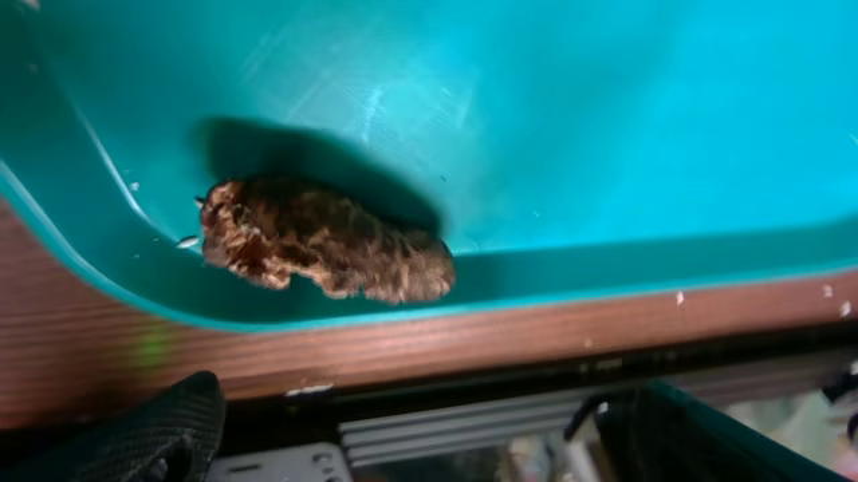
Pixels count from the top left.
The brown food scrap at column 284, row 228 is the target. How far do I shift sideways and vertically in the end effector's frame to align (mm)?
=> left: 34, then up: 30
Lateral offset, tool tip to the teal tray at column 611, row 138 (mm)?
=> right: 54
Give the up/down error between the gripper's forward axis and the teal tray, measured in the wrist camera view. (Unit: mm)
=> up: 43
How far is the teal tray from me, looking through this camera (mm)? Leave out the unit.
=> 127
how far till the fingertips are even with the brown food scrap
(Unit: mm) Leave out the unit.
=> 23
